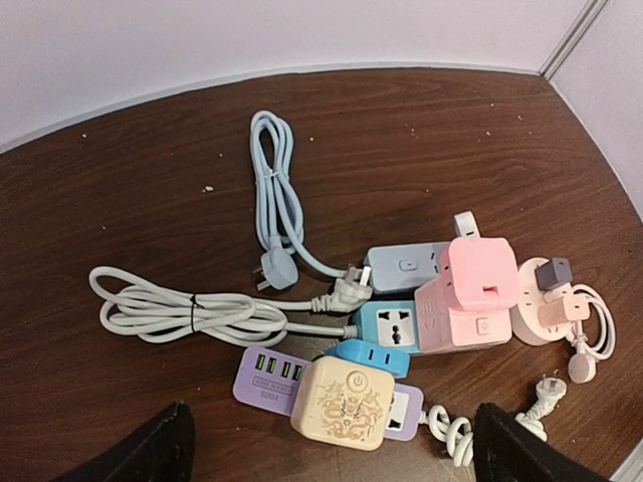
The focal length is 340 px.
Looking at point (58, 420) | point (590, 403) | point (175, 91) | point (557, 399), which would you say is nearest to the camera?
point (58, 420)

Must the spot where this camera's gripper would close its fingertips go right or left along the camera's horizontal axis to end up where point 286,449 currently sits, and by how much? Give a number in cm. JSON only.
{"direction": "left", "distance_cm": 3.9}

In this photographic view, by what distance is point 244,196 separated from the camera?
0.355 m

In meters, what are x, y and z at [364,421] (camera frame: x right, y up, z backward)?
(0.022, -0.110, -0.199)

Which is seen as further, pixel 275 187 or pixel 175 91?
pixel 175 91

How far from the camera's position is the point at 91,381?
251 millimetres

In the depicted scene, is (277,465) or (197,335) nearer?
(277,465)

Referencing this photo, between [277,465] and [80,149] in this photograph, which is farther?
[80,149]

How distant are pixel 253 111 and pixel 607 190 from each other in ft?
2.080

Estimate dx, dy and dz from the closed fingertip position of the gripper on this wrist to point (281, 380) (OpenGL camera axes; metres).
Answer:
(-0.040, -0.052, -0.166)

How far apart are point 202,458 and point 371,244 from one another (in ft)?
0.882

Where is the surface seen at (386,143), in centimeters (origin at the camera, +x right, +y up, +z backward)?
(7.3, 13.9, -41.9)

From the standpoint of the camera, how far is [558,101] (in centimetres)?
57.4

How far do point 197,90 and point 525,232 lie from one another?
19.26 inches

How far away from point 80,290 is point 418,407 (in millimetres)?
346

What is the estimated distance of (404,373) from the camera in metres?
0.229

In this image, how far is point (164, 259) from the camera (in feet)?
1.025

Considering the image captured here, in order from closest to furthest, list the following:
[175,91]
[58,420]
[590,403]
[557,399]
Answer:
1. [58,420]
2. [557,399]
3. [590,403]
4. [175,91]

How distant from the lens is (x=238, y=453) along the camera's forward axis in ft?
0.831

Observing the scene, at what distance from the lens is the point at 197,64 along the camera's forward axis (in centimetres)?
39.8

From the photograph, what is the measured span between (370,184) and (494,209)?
172mm

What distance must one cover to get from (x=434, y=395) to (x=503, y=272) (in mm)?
142

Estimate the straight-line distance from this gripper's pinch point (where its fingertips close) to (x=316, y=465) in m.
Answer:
0.216

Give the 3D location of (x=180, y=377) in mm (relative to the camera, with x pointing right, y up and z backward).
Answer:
(-136, -114, -271)

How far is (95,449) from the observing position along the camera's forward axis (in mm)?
226

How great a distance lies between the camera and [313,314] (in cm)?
31.5

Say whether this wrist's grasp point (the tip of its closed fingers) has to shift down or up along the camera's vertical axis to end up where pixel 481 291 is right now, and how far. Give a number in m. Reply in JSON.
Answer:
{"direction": "up", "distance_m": 0.023}
